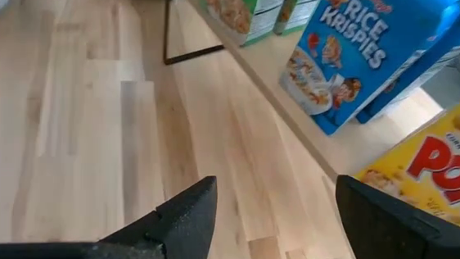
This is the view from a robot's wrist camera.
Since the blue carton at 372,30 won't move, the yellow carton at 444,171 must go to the left in the image to meet it.
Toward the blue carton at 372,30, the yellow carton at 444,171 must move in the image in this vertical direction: up.
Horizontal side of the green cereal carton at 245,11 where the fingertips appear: right
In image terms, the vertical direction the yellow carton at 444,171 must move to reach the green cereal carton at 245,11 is up.
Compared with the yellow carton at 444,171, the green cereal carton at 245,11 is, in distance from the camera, farther.
